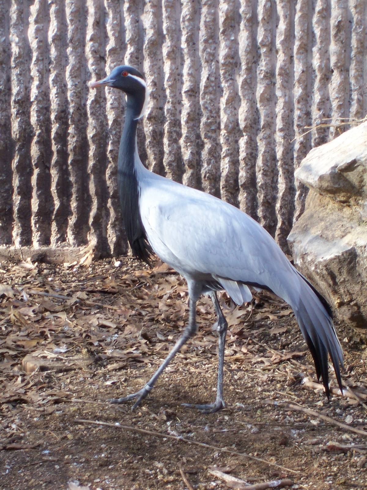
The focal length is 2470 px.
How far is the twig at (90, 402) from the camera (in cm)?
609.4
